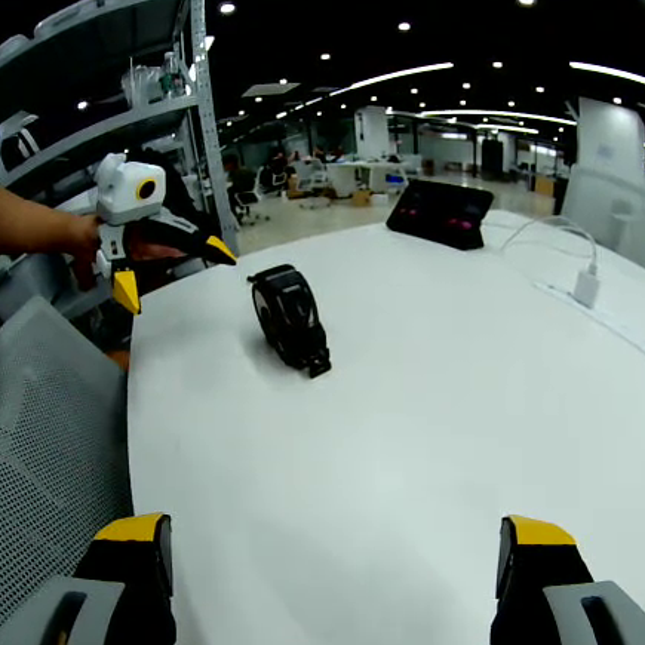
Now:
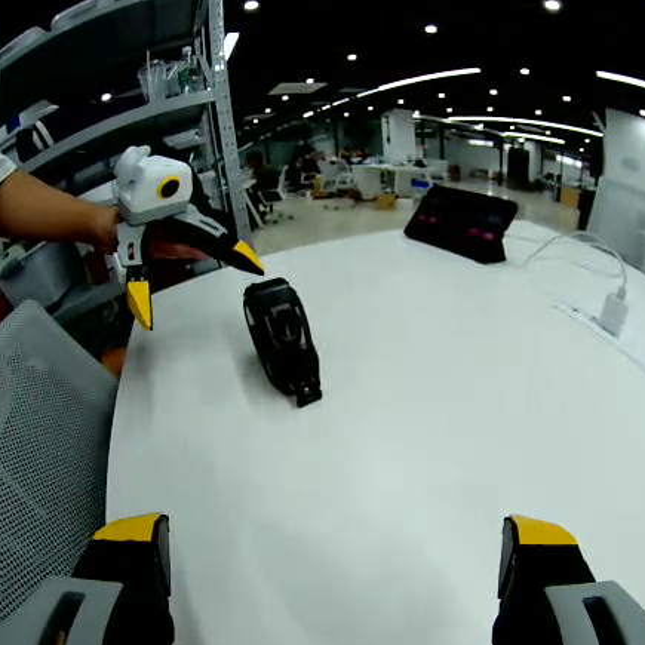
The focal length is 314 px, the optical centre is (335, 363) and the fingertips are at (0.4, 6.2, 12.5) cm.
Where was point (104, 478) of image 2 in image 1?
[121, 470]
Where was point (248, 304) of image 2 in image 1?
[258, 288]
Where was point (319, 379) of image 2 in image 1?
[327, 352]
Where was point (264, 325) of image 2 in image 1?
[276, 304]
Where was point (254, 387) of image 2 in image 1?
[263, 367]
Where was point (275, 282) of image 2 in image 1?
[282, 268]
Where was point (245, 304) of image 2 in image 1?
[254, 289]
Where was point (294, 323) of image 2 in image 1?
[304, 302]
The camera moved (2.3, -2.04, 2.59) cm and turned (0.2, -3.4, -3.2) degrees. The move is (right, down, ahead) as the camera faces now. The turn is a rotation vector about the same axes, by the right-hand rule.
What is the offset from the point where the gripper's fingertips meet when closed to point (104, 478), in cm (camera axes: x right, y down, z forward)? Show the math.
Same point in image 1: (121, 470)
Lens distortion: too large to triangulate
Estimated depth ~ 23.3 cm
Right of the camera ~ -22.7 cm
Down from the camera ~ 11.3 cm
Offset = (right, down, depth) - fingertips = (-22.7, 11.3, 23.3) - (0.4, 6.2, 12.5) = (-23.1, 5.1, 10.8) cm
If I closed now, would that point be between the fingertips? no
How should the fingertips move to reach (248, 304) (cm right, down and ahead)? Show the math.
Same point in image 1: (258, 288)
Lens distortion: small
With the camera's turn undone = (258, 288) rotated by (-0.2, 3.4, 3.2) degrees = (282, 286)
Shift in x = 282 - 248 = 34 px
Pixels from centre = 282 - 335 = -53 px
Depth = (focal length * move right - pixels from centre * move ahead) / shift = (314 * 2.3 - (-53) * 2.59) / 34 = (722.2 - (-137.27)) / 34 = 859.47 / 34 = 25.3 cm
Right of the camera ~ -7.3 cm
Down from the camera ~ -4.9 cm
Offset = (right, down, depth) - fingertips = (-7.3, -4.9, 25.3) - (0.4, 6.2, 12.5) = (-7.7, -11.1, 12.8) cm
If I closed now, would that point be between the fingertips? no
